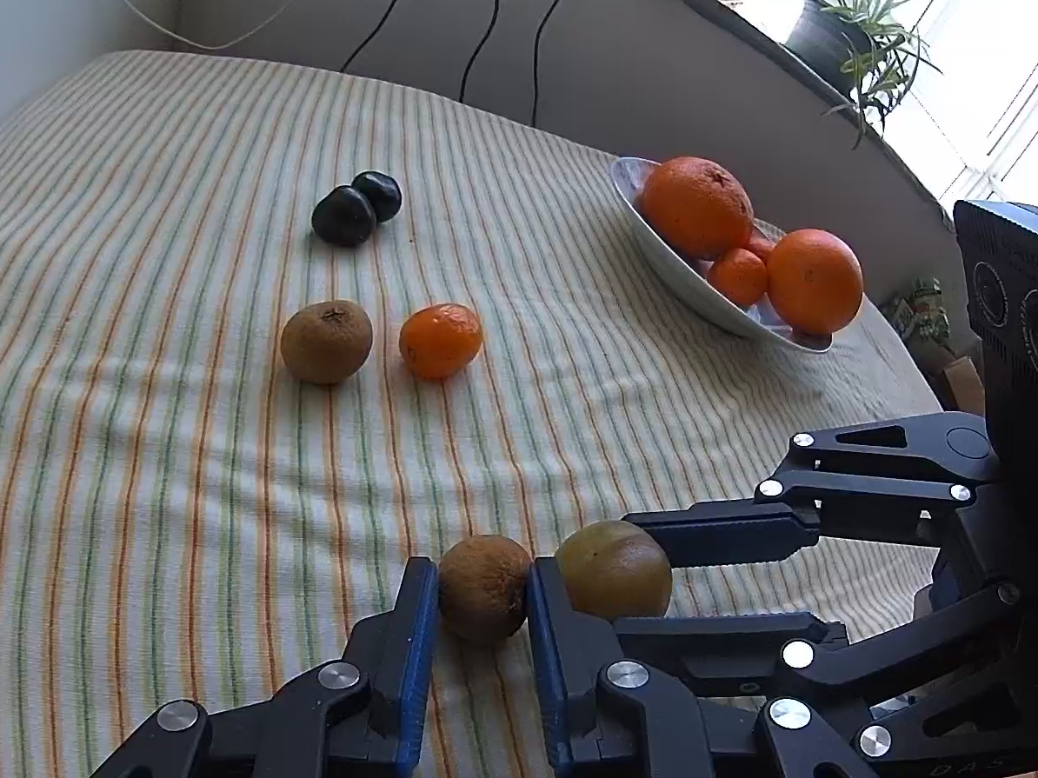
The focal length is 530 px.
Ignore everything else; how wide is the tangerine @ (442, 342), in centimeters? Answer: 2.8
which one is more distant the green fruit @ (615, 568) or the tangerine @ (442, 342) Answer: tangerine
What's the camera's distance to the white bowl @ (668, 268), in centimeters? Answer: 26.4
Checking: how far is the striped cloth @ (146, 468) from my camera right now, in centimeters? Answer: 12.0
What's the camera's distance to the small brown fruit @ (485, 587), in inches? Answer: 4.7
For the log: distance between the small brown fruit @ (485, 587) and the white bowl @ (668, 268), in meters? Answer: 0.216
